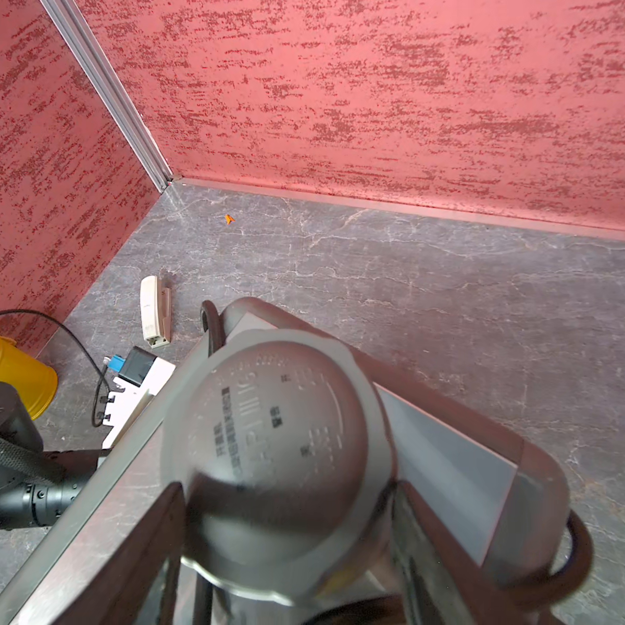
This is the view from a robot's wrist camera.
measured fingertip distance to the grey dome seen at (277, 432) ... 2.1 cm.
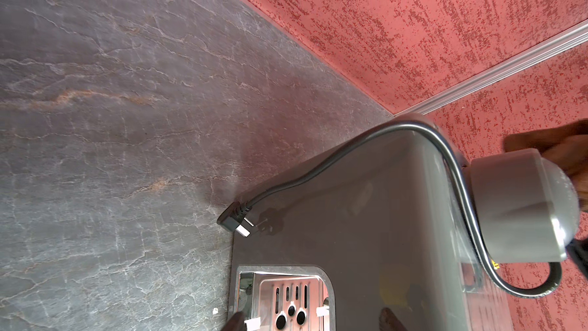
measured fingertip distance to the plug seen at (234, 223) ... 17.8 cm.
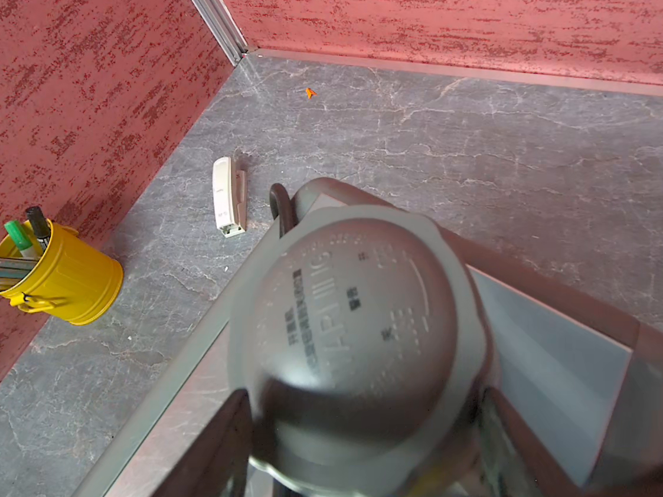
measured fingertip distance to the rounded grey dome seen at (353, 333) ... 2.2 cm.
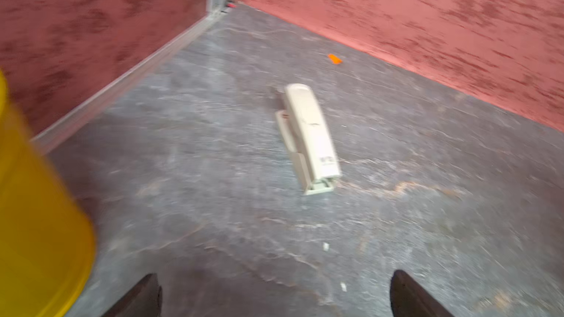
measured fingertip distance to the beige stapler seen at (310, 137) ... 14.3 cm.
